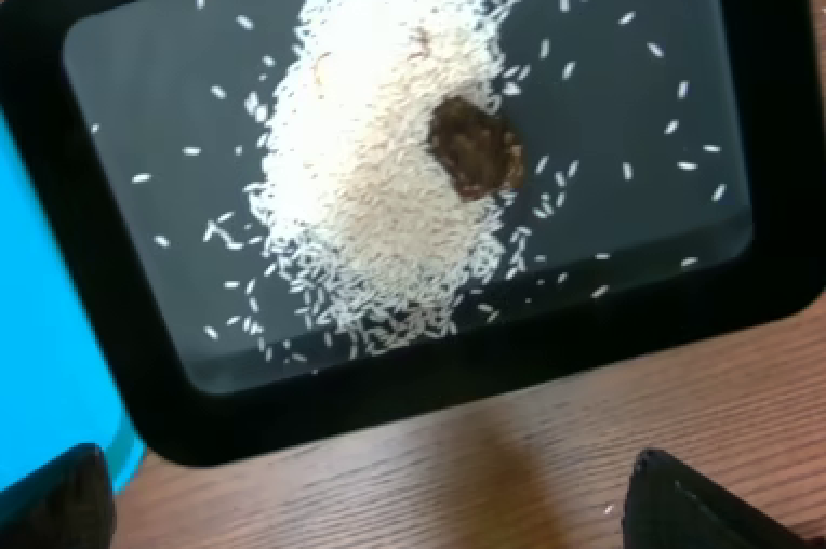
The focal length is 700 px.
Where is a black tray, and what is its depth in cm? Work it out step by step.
Location: (109, 59)
Edge pixels: (57, 235), (809, 32)
Apparent size = sqrt((809 - 57)^2 + (235 - 32)^2) = 779 px
Real size: about 27.2 cm
Distance = focal length * real size / apparent size = 700 * 27.2 / 779 = 24.4 cm
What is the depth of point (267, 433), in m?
0.285
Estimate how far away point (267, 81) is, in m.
0.272
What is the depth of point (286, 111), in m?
0.274
